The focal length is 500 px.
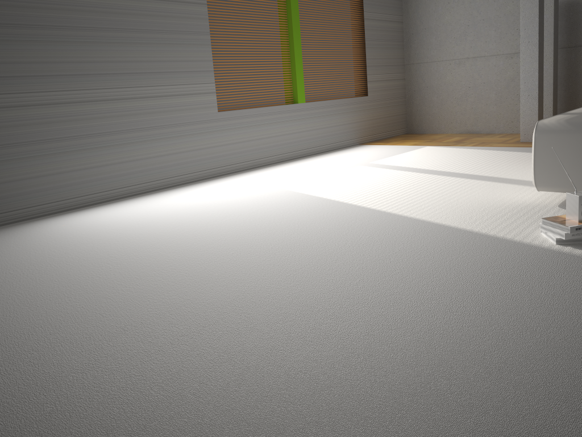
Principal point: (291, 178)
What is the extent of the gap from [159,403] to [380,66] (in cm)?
666

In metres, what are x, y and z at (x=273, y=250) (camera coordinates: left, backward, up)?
(0.09, -2.65, -0.38)

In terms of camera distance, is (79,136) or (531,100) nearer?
(79,136)

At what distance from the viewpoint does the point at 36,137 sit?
3882 mm

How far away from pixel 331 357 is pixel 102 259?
1.66 m

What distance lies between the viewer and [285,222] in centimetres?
320

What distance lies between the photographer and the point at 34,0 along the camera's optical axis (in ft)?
12.5

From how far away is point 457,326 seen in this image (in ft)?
5.53

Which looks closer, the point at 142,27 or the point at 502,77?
the point at 142,27

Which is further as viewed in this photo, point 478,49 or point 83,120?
point 478,49

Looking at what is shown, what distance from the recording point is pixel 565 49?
21.0 ft

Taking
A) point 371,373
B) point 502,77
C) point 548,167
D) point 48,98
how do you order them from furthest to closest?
point 502,77
point 48,98
point 548,167
point 371,373

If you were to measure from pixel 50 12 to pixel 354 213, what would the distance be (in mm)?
2814

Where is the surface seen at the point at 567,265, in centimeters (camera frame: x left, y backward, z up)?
(-118, -214, -37)

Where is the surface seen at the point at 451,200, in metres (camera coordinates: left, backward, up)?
(-1.10, -3.45, -0.15)

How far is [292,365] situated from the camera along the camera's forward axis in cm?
153

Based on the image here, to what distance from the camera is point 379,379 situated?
1.42 metres

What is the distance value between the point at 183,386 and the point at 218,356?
0.17 metres

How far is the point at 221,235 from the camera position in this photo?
301 cm

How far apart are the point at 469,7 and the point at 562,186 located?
486 centimetres

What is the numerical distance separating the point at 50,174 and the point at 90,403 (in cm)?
297

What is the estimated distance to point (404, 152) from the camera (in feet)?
19.5

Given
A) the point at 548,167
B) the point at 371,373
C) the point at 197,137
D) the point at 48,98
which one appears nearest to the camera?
the point at 371,373
